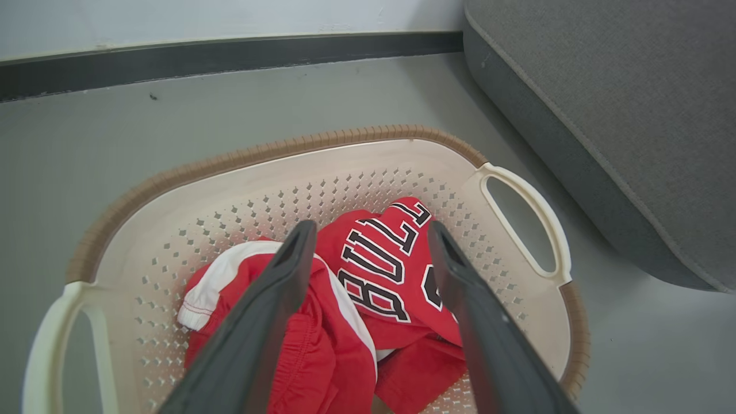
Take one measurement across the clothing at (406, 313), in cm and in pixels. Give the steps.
Physical span ≈ 17.5 cm
Opposite edges: (363, 210), (440, 392)
Apparent span = √((440 − 363)² + (392 − 210)²) = 198 px
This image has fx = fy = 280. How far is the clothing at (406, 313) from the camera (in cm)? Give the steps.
Distance = focal length × physical span / apparent span = 280 × 17.5 / 198 = 24.7 cm
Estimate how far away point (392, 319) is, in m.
0.225
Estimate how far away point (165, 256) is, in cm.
18.7
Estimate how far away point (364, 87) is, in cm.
45.7
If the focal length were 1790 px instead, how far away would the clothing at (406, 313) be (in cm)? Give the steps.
Distance = focal length × physical span / apparent span = 1790 × 17.5 / 198 = 158.2 cm
